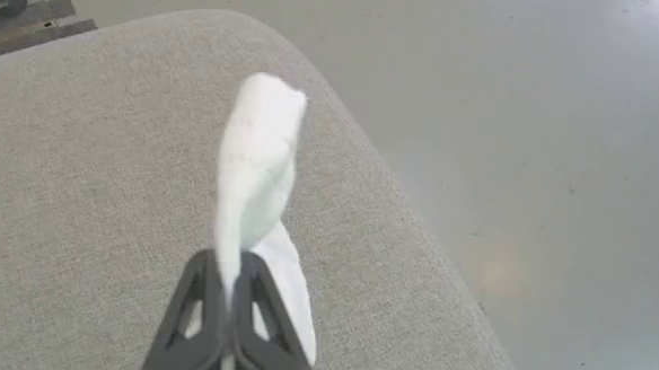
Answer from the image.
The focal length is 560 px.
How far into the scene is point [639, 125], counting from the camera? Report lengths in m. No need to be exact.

0.95 m

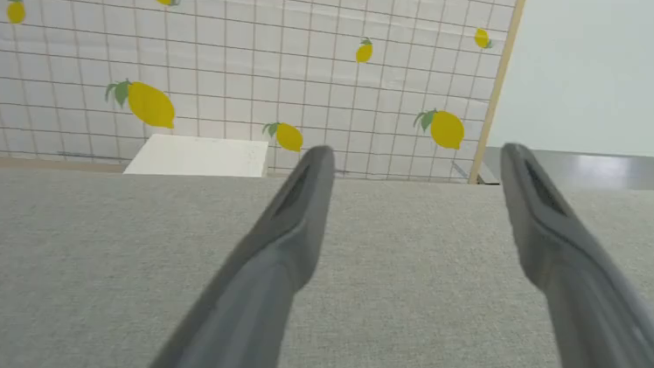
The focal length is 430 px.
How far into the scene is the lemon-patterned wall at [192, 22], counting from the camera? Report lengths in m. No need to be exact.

0.79 m

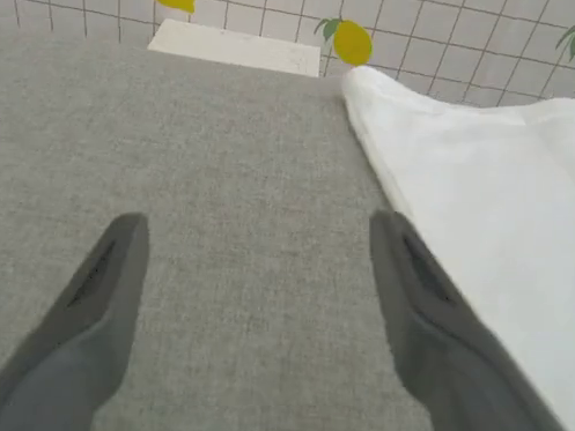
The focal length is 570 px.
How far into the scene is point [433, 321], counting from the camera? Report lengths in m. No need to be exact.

0.10 m

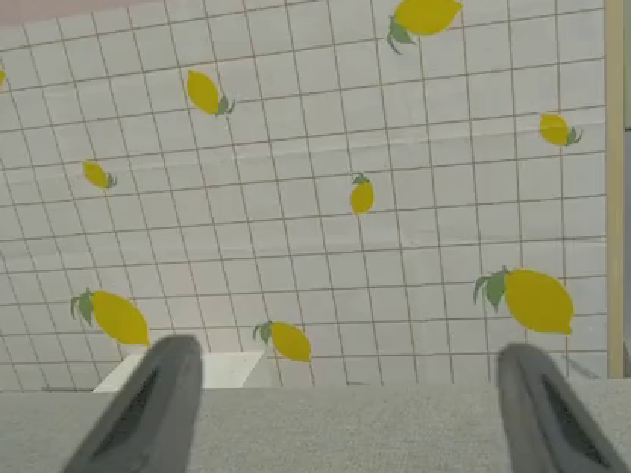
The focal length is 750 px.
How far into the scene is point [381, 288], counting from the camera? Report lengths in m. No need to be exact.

0.97 m

